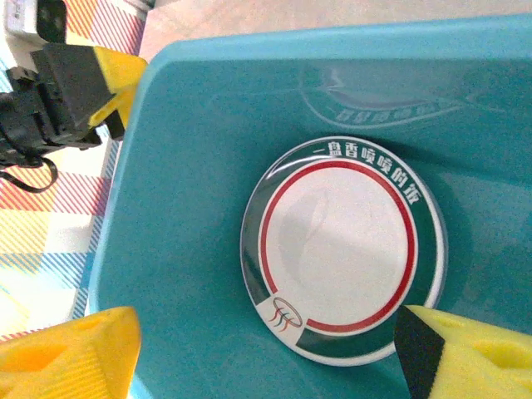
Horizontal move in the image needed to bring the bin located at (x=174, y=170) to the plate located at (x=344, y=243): right.
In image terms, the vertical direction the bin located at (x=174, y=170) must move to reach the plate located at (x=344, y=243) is down.
